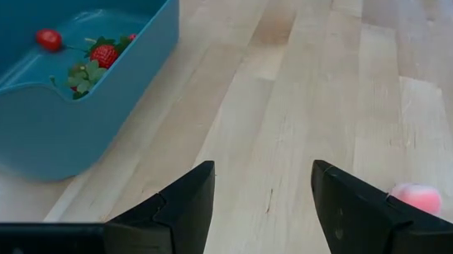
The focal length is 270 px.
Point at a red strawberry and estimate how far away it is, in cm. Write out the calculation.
Pixel: (104, 54)
Opposite edges: (98, 63), (111, 45)
Span in the image = √((111 − 98)² + (63 − 45)²) = 22 px
True span ≈ 2.3 cm
Depth = focal length × true span ÷ span in the image = 270 × 2.3 ÷ 22 = 28.2 cm
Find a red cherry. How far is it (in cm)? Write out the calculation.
Pixel: (49, 39)
Opposite edges: (48, 29), (48, 50)
Span in the image = 50 − 29 = 21 px
True span ≈ 2.5 cm
Depth = focal length × true span ÷ span in the image = 270 × 2.5 ÷ 21 = 32.1 cm
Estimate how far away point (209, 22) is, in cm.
37.4
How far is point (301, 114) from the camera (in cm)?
28.1
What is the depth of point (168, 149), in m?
0.25
